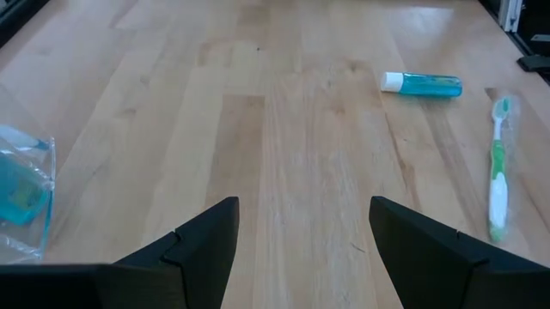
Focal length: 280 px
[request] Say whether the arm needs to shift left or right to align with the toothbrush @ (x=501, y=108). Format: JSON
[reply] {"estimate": "right"}
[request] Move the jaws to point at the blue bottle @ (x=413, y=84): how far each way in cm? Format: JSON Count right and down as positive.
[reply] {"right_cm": 15.0, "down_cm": -2.5}
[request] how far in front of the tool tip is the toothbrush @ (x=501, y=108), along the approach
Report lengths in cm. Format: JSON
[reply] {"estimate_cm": 22.0}
